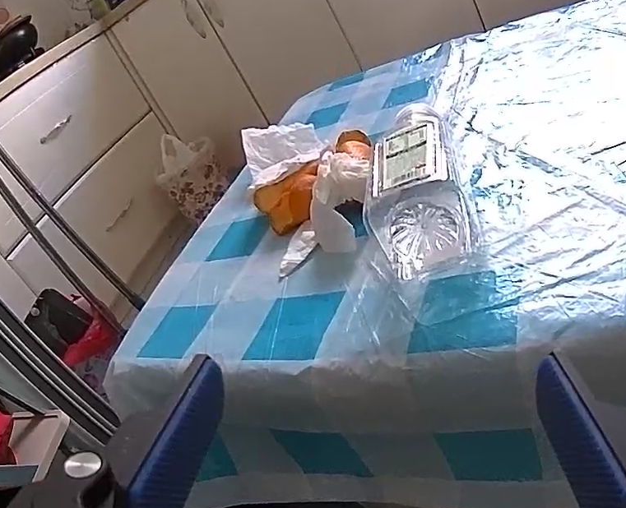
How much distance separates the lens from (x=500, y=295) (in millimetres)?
245

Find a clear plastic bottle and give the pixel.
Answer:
(422, 193)

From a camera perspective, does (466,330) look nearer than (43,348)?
Yes

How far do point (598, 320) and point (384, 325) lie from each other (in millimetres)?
114

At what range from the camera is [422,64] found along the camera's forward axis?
23.00 inches

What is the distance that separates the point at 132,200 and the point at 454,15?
3.646 feet

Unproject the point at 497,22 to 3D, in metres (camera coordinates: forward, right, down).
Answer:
(1.137, 0.460, -0.596)

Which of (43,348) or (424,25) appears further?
(424,25)

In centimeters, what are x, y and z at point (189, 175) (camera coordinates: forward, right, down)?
(149.1, -37.7, -23.3)

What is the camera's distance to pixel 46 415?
0.58 metres

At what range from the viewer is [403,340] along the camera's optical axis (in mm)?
254

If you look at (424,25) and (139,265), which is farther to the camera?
(139,265)

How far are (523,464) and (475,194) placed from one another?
0.581 ft

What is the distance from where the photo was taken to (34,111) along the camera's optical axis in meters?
1.27

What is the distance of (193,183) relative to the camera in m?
1.51

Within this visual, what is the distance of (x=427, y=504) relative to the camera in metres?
0.31

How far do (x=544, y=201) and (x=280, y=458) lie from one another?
0.812 feet

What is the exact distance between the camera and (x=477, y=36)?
566 millimetres
